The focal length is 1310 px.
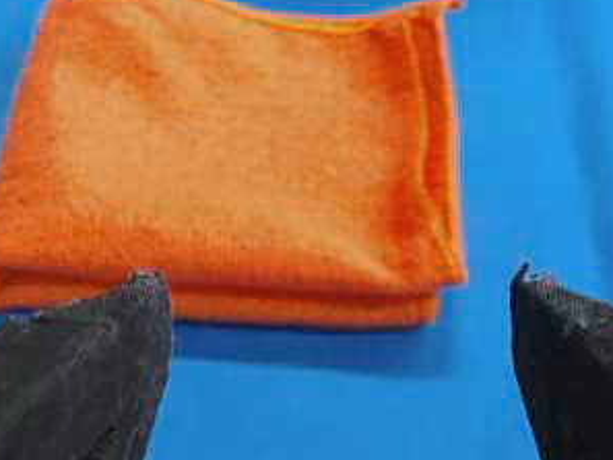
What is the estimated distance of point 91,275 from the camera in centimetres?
39.3

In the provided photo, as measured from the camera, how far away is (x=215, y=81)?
464 millimetres

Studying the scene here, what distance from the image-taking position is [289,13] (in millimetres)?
523

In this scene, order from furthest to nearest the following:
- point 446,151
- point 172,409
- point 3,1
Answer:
point 3,1 > point 446,151 > point 172,409

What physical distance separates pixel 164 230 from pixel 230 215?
22mm

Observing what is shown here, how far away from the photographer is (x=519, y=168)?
46.4 cm

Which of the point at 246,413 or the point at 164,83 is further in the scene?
the point at 164,83

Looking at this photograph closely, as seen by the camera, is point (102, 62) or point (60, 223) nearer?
point (60, 223)

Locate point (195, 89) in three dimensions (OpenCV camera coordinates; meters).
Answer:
(-0.039, -0.049, 0.459)

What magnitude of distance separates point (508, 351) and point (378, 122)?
9.9 centimetres

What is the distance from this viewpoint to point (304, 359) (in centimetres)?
39.4

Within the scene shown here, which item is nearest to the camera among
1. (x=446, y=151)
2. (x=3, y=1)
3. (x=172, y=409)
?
(x=172, y=409)

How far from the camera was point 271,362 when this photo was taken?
393 millimetres

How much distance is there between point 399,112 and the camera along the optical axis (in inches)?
17.96

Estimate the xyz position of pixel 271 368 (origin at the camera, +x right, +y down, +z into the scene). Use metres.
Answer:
(-0.010, 0.041, 0.390)

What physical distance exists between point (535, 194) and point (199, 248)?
0.422 ft

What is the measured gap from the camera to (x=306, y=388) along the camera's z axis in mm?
386

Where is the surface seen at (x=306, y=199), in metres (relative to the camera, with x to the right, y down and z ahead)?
(0.000, -0.010, 0.426)

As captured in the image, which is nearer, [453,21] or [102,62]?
[102,62]

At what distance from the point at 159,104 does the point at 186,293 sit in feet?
0.275

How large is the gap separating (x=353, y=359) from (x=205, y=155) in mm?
89

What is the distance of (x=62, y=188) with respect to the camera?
1.339 ft

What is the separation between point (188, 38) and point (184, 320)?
0.387ft
